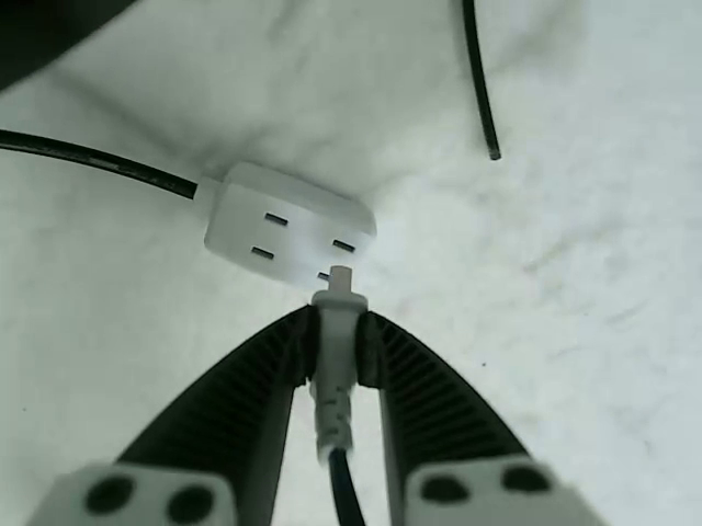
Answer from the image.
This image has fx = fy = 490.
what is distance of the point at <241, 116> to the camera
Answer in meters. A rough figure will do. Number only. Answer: 0.15
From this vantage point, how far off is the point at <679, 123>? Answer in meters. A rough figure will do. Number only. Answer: 0.16
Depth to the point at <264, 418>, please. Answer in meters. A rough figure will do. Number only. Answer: 0.10
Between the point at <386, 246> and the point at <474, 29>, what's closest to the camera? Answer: point at <474, 29>
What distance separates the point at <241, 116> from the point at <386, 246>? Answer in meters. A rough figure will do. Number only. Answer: 0.06
